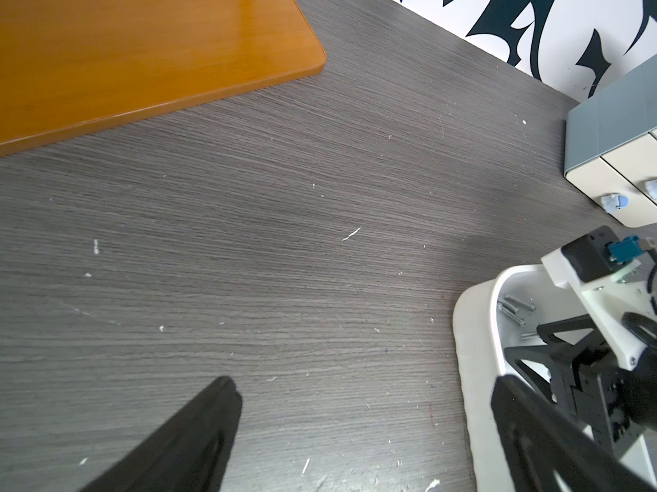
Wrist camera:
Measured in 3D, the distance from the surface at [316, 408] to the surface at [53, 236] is 212 mm.
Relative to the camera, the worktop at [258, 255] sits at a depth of 236 mm.
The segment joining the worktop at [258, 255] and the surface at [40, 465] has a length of 160 mm.
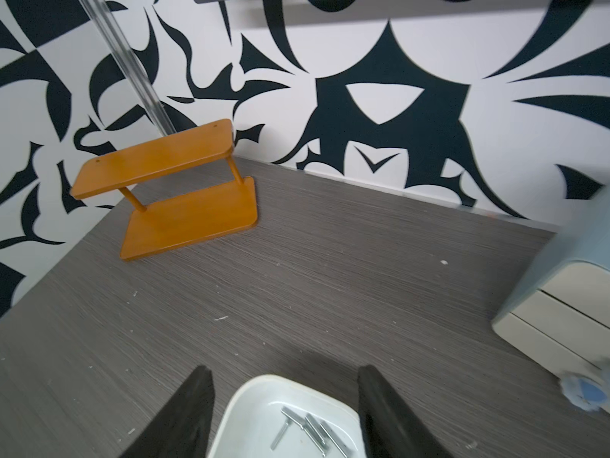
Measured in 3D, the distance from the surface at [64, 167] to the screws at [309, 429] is 680 mm.
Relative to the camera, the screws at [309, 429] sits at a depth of 302 mm.
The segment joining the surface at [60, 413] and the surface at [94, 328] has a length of 115 mm.
